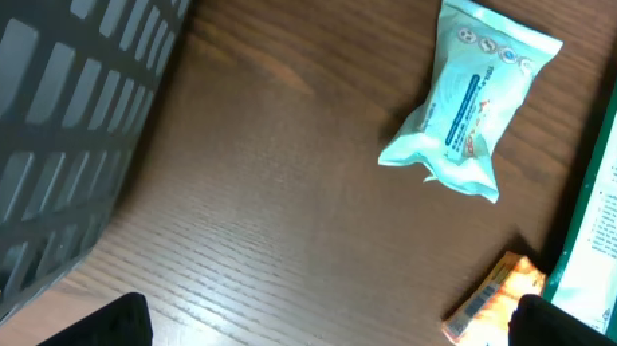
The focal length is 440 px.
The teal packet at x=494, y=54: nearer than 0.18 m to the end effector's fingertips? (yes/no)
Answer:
no
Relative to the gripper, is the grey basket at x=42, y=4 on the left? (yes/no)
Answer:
yes
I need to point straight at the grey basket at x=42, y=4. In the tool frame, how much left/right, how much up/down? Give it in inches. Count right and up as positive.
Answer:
-3.0, 2.4
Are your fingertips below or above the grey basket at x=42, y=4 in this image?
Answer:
below
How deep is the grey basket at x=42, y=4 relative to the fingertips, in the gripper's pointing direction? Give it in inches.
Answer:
2.0
